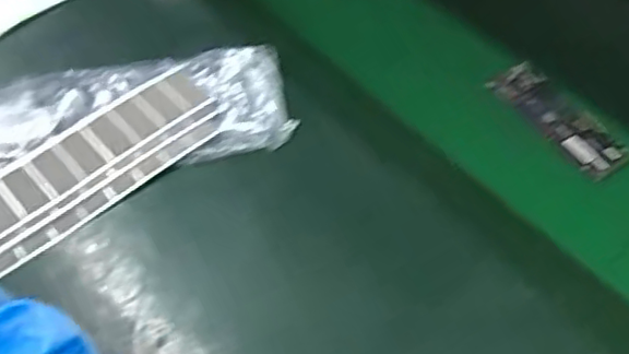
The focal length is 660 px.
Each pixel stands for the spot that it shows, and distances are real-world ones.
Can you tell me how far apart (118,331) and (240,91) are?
0.20 metres

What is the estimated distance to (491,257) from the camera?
438 mm

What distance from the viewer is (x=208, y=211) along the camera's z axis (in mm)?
482

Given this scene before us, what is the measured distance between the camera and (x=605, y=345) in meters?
0.39

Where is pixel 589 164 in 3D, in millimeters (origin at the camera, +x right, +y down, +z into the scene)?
(209, -10, 489)

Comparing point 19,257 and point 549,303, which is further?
point 19,257

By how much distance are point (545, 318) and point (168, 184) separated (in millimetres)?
273

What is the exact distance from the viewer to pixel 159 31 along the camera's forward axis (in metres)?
0.62

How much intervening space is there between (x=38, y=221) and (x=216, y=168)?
0.399ft

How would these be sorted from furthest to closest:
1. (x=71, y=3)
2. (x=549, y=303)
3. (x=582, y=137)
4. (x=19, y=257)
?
(x=71, y=3)
(x=582, y=137)
(x=19, y=257)
(x=549, y=303)

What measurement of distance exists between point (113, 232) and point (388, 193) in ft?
0.63

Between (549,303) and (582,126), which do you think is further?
(582,126)

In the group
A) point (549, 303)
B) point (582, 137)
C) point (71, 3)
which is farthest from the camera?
point (71, 3)

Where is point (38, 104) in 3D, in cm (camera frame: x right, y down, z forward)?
(-20.7, -5.6, 51.8)

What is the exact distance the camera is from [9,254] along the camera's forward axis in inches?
17.87

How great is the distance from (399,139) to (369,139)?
0.02 m

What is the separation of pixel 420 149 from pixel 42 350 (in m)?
0.27

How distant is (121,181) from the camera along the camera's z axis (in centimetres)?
47.8

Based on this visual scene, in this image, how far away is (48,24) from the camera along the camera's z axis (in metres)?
0.60

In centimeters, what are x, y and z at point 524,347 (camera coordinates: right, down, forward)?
(13.0, 10.5, 40.7)

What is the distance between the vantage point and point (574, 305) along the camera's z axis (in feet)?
1.33

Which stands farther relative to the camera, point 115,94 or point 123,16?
point 123,16

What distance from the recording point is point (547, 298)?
1.358 ft
